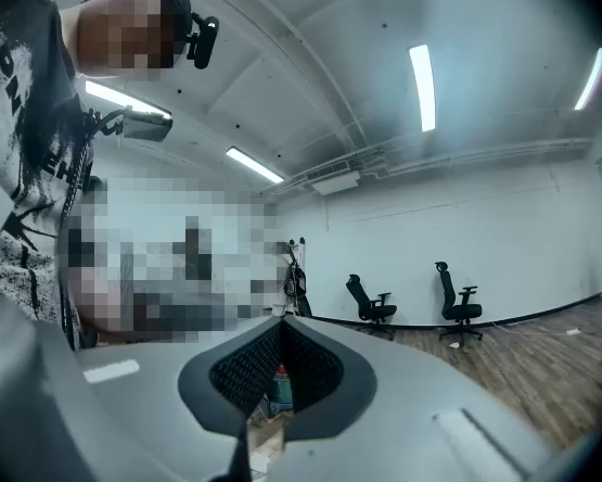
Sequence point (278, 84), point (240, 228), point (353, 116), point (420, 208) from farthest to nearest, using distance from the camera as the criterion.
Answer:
point (240, 228), point (420, 208), point (353, 116), point (278, 84)

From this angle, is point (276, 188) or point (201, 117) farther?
point (276, 188)

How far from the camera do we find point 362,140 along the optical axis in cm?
261.9

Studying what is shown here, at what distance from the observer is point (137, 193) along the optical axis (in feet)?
5.943

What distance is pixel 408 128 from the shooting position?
2.302 m

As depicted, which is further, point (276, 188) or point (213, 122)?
point (276, 188)

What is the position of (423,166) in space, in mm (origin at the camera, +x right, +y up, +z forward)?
(2056, 1206, 2282)

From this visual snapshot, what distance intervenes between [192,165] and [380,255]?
3.976 m

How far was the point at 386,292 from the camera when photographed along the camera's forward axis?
275.4 centimetres

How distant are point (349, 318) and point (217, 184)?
12.761 ft

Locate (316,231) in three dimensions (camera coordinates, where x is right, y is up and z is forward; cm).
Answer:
(34.7, 21.0, 373.4)

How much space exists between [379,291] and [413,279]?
64.1 cm

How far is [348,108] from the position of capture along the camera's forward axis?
1.943 meters

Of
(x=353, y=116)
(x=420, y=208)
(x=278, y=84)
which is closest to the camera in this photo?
(x=278, y=84)

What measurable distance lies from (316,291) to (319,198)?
212.0 centimetres

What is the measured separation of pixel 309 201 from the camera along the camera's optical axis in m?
3.931

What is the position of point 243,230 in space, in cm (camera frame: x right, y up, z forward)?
(-129.8, 23.3, 357.3)

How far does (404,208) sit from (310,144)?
2.055m

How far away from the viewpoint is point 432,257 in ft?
7.901

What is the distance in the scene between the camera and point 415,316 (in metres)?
2.405

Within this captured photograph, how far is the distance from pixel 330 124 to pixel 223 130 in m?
1.706

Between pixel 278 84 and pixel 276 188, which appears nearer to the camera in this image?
pixel 278 84

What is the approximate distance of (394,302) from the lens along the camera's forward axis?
104.36 inches
